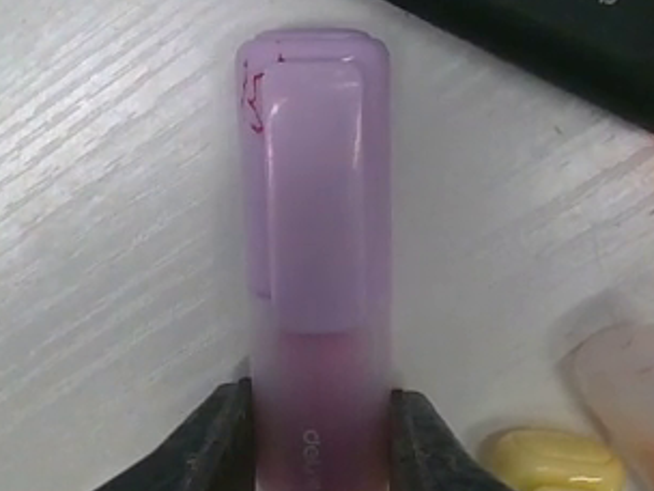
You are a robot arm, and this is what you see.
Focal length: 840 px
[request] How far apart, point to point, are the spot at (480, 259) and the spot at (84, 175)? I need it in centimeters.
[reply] approximately 6.8 cm
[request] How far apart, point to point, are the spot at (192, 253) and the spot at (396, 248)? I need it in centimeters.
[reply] approximately 3.5 cm
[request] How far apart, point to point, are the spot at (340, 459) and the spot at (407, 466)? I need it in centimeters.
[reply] approximately 3.9 cm
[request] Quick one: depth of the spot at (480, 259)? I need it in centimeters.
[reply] approximately 14.5 cm
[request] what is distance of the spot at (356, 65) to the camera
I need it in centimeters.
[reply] approximately 12.8 cm
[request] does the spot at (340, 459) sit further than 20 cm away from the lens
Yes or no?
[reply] no
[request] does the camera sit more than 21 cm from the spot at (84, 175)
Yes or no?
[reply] no
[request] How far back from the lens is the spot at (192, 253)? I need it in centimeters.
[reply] approximately 14.4 cm
